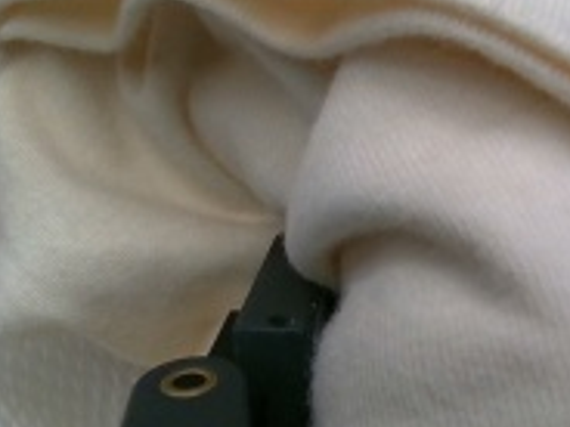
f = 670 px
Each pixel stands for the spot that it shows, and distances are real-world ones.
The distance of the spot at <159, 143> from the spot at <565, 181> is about 7.5 cm.
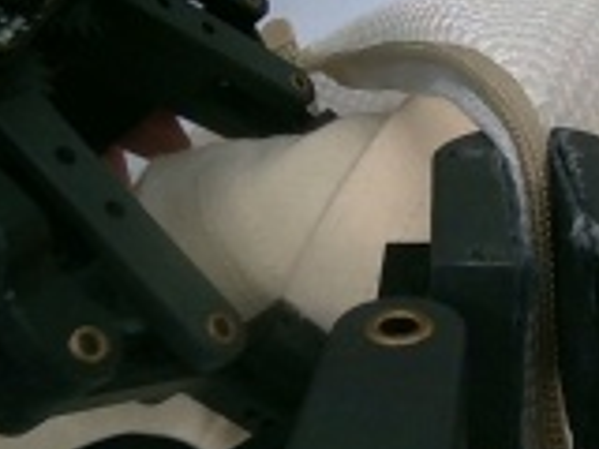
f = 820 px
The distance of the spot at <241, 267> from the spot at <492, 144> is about 7.2 cm.
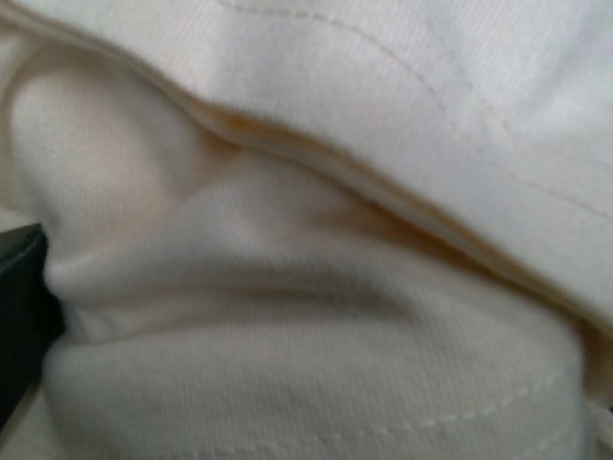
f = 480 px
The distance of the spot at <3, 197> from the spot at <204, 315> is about 4.9 cm.
